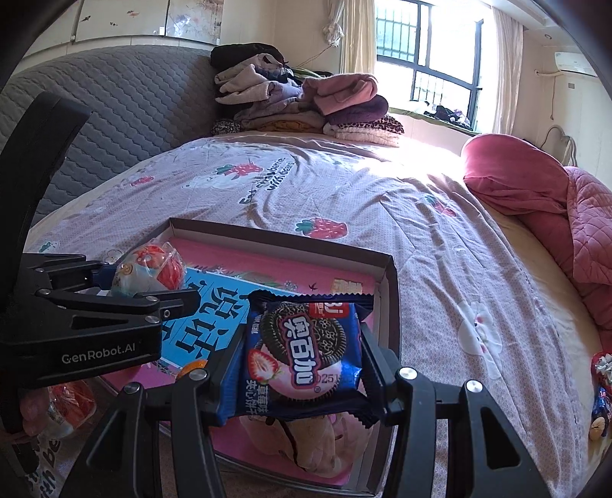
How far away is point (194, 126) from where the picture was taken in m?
0.930

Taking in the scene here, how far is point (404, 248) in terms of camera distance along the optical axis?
30.4cm

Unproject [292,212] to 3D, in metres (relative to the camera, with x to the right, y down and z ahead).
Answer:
(-0.017, -0.088, 0.367)

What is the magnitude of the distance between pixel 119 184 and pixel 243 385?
681mm

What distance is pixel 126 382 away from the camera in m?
0.140

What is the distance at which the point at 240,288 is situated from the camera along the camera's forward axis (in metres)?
0.234

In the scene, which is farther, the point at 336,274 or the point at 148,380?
the point at 336,274

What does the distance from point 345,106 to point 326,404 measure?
3.629 feet

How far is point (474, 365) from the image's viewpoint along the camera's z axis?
0.162 m

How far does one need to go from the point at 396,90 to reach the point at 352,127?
7.719 feet

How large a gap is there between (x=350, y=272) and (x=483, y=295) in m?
0.186

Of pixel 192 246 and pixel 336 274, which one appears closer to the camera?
pixel 336 274

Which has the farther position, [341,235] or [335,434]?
[341,235]

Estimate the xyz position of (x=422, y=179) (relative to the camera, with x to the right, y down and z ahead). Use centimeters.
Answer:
(30.5, -22.7, 51.8)

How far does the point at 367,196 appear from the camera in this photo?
41.9 cm

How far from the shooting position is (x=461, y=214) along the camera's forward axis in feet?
1.321

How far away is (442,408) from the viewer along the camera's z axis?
0.203 feet
